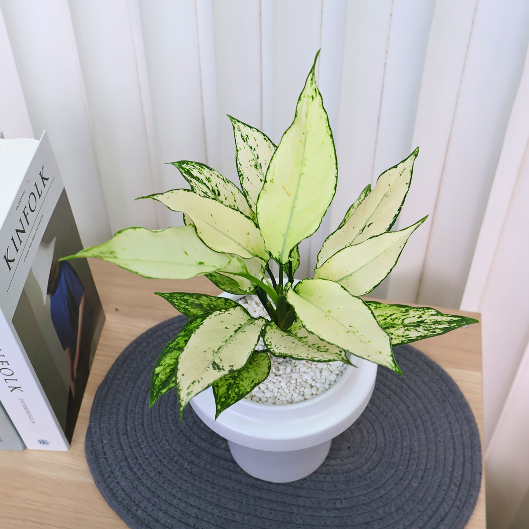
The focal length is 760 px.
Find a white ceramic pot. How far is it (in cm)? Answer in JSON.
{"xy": [289, 425], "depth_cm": 64.0}
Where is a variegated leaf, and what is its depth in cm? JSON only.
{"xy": [299, 178], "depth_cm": 54.0}
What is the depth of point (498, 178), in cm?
84.1
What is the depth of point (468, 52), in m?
0.76
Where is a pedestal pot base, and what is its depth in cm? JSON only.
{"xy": [279, 462], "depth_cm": 71.1}
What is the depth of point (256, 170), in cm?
64.8
